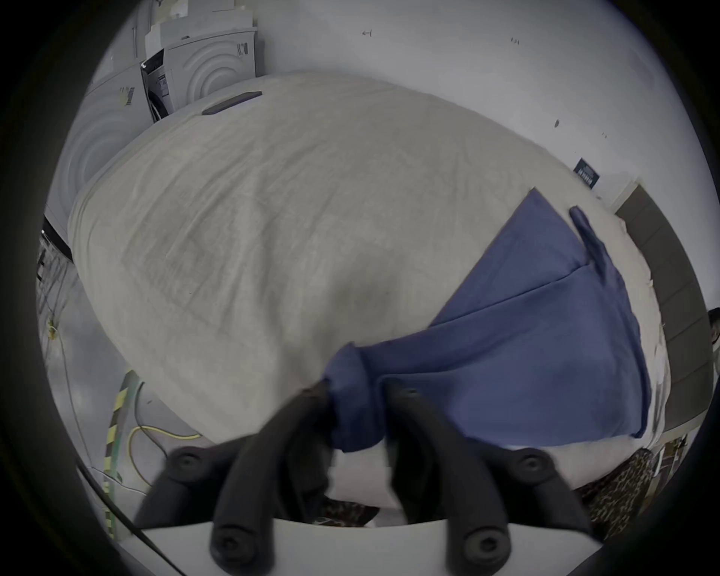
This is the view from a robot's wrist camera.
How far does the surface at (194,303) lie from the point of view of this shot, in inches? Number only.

4.7

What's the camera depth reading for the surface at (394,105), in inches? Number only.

14.1

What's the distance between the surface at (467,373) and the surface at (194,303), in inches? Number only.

8.1

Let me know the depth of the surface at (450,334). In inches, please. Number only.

5.8

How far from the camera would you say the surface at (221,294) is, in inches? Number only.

4.9

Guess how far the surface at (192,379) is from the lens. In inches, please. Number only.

3.9

